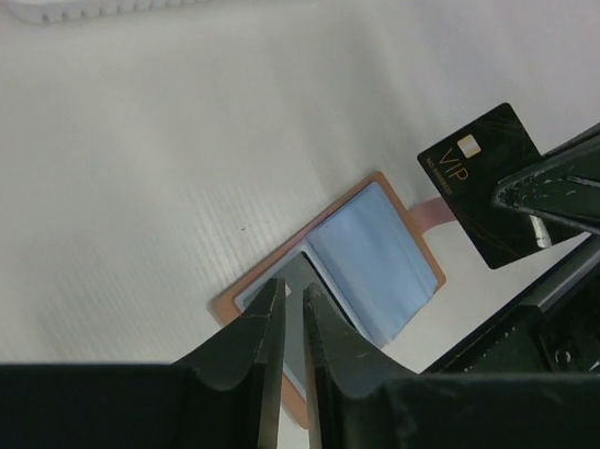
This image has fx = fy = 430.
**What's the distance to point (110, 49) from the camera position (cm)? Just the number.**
24.3

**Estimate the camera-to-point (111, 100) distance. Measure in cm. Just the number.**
24.0

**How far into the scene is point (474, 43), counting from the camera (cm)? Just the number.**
38.7

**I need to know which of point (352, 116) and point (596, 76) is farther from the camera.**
point (596, 76)

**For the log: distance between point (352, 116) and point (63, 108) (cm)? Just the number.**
18.9

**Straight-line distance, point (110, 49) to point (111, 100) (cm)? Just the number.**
3.0

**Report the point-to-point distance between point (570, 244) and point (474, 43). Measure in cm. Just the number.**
21.7

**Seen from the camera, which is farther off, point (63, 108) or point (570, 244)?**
point (570, 244)

